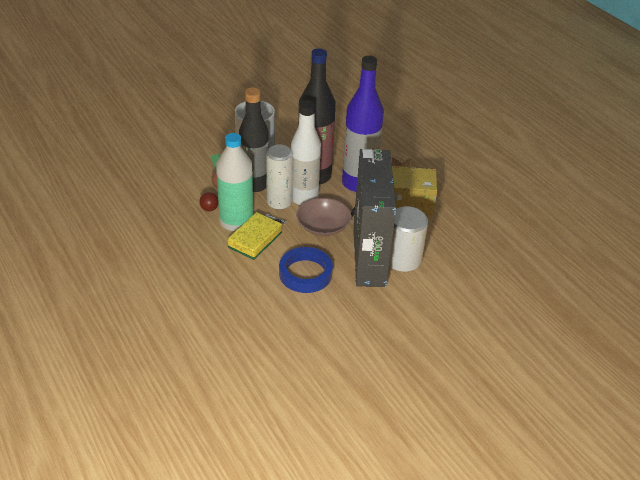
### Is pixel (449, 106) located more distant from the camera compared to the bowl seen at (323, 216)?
Yes

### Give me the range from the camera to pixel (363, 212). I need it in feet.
Around 4.9 feet

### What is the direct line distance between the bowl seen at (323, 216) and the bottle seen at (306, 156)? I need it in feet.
Around 0.4 feet

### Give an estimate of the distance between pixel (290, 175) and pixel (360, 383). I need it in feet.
Around 1.6 feet

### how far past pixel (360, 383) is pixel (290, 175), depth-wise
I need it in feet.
Around 0.9 feet

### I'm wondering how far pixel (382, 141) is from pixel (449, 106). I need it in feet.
Around 0.8 feet

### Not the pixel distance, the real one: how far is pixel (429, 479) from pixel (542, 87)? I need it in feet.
Around 4.0 feet

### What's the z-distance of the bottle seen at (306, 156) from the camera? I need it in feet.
Around 5.5 feet

